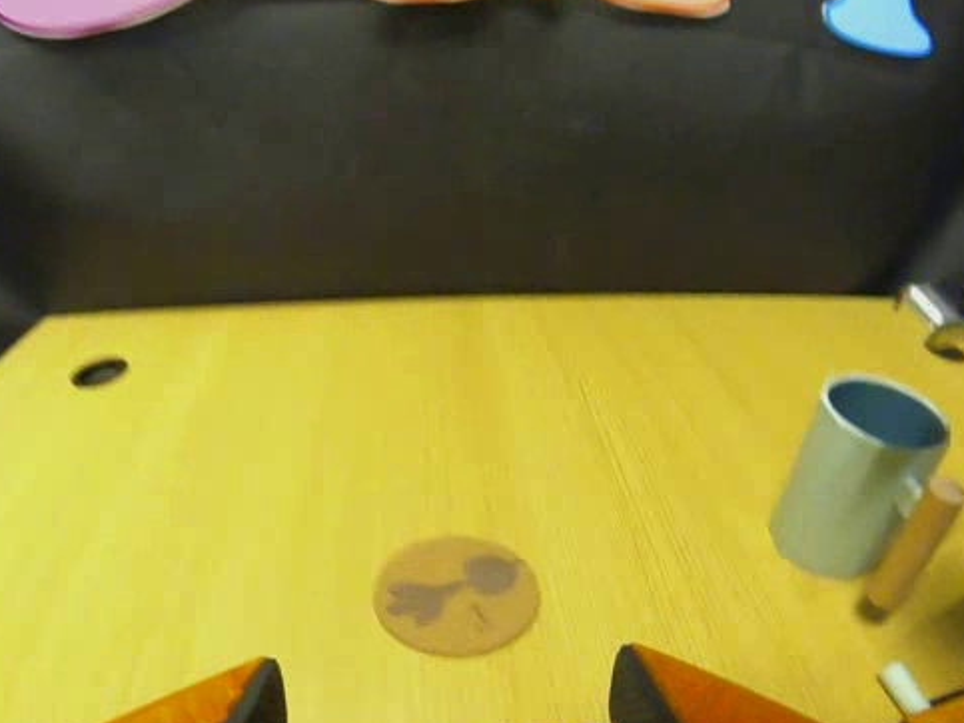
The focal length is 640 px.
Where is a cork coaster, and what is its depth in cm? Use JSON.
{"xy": [456, 596], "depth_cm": 27.0}
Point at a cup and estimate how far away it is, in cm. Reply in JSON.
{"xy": [873, 450], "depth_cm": 22.5}
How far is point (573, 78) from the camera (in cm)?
51.7
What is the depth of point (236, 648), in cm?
25.0
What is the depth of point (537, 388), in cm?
45.1
